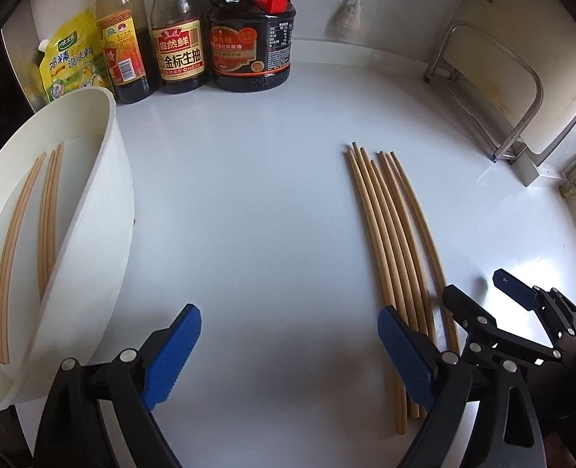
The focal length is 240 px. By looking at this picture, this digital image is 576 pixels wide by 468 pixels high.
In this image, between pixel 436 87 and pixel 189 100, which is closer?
pixel 189 100

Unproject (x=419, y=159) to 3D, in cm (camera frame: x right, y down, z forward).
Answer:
(14.2, -8.2, 22.5)

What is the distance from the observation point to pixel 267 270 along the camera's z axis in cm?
15.7

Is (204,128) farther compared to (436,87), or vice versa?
(436,87)

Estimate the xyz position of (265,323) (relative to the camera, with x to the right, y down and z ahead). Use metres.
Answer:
(-0.014, 0.055, 0.142)

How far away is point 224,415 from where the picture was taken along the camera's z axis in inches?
4.41

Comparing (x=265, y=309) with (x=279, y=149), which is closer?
(x=265, y=309)

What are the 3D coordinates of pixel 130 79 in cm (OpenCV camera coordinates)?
(-19.9, -19.8, 20.7)

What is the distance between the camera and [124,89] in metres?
0.217

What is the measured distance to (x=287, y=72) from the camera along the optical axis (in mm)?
256

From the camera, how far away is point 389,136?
0.774ft

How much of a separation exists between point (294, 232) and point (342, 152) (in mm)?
99

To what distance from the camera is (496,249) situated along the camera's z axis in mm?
184

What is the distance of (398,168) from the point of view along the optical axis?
209 millimetres

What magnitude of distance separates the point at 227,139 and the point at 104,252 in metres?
0.153

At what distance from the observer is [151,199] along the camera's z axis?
0.576ft

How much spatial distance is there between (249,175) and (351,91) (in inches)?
8.01

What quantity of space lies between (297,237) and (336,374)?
0.320 ft

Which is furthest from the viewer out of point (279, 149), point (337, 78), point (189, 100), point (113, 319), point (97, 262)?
point (337, 78)

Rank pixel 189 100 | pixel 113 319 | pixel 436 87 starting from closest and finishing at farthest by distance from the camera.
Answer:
pixel 113 319, pixel 189 100, pixel 436 87

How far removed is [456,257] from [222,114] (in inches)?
10.69

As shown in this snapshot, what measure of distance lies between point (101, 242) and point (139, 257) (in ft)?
0.189

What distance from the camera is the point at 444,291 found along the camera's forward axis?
0.480ft
